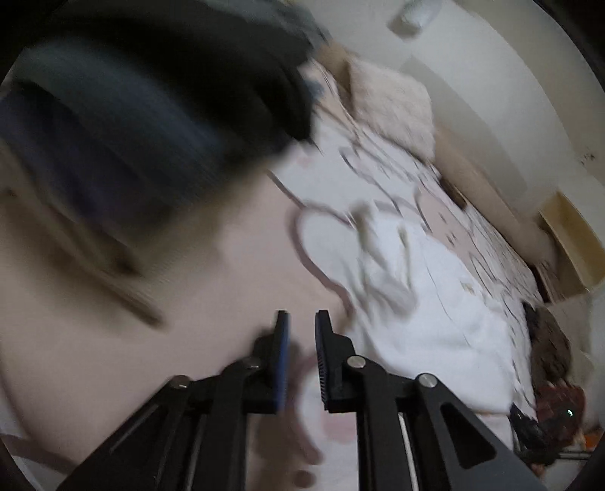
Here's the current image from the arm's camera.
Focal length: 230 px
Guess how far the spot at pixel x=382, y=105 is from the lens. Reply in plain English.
The spot at pixel x=382, y=105 appears at a camera distance of 60.7 cm.

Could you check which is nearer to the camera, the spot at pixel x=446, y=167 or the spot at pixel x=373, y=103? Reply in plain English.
For the spot at pixel x=446, y=167 versus the spot at pixel x=373, y=103, closer to the camera is the spot at pixel x=373, y=103.

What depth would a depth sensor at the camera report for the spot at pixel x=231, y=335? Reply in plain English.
From the lens, the spot at pixel x=231, y=335 is about 12.8 cm away.

